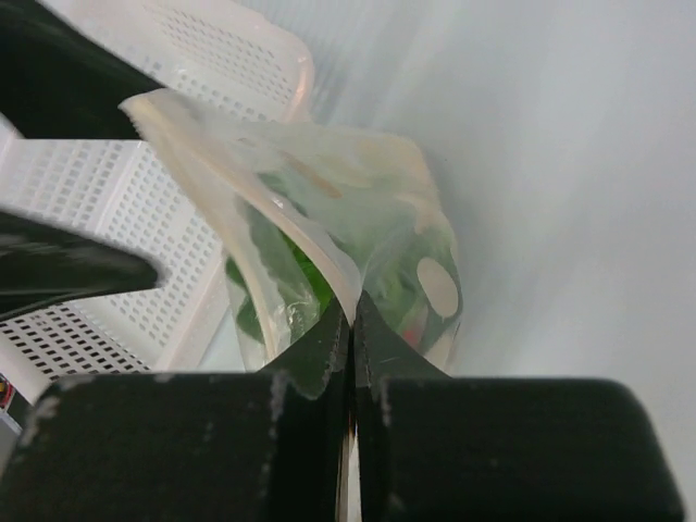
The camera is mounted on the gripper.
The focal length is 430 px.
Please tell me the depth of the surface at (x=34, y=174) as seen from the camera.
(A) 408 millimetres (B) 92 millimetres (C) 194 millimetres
A
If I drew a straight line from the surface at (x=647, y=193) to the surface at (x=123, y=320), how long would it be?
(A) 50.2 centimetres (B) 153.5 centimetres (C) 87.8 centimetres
A
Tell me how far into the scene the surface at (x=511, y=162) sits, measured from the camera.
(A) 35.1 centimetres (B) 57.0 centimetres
A
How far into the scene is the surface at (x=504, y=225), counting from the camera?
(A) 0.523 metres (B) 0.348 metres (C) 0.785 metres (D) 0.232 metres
B
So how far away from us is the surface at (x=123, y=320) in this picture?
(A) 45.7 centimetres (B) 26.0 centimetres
A
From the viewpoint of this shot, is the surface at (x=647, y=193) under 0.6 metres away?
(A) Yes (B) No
A
